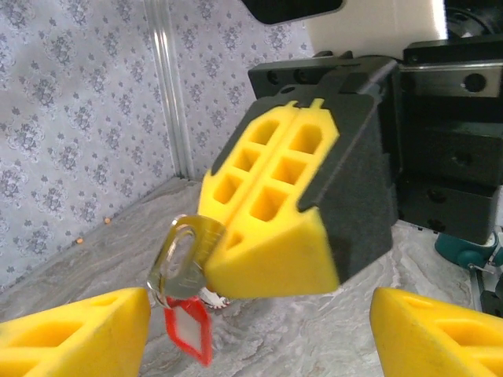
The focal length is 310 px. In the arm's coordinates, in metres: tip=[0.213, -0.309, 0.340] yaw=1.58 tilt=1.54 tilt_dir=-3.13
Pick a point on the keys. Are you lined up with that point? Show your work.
Keys: pixel (187, 271)
Spot straight below the gripper: (259, 304)
Offset right in the image: about -0.020 m
Offset up in the image: about 0.000 m
Image right, in the arm's axes = (cos(yaw), sin(yaw)) = (cos(1.58), sin(1.58)) = (-0.009, 1.000)
Image up, in the arm's axes = (-sin(yaw), cos(yaw)) = (-1.000, -0.009)
Move = offset right * image right + offset up * image up = -0.020 * (-0.009, 1.000) + 0.000 * (-1.000, -0.009) = (0.000, -0.020) m
Target = tip + move = (0.213, -0.309) + (0.000, -0.020) = (0.213, -0.329) m
Distance to move = sqrt(0.000^2 + (-0.020)^2) = 0.02000 m
Lined up (within 0.02 m)? 0.02000 >= 0.02, so no
